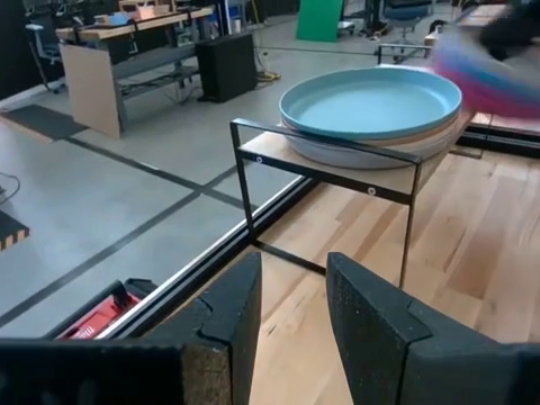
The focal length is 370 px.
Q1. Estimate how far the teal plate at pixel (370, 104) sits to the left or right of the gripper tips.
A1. right: 10.9cm

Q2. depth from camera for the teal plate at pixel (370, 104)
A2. about 41.5cm

